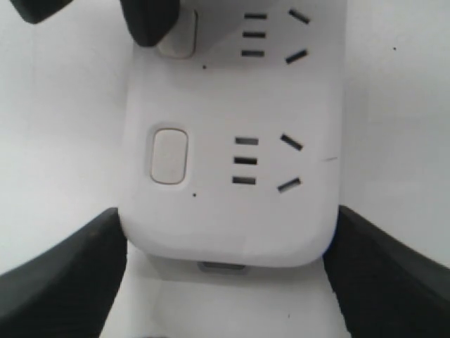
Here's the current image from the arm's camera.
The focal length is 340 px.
Input: Say whether the arm needs to shift left or right to align with the switch at pixel (x=171, y=141).
Output: left
Input: What's the end-effector-frame vertical offset between the gripper's line and the switch at pixel (x=171, y=141)? (in cm) Round it. Say it as you would aloud.
Output: up four centimetres
Input: Find the depth of the switch at pixel (x=171, y=141). (in cm) Round it. Say it as you would aloud.
Output: eleven centimetres
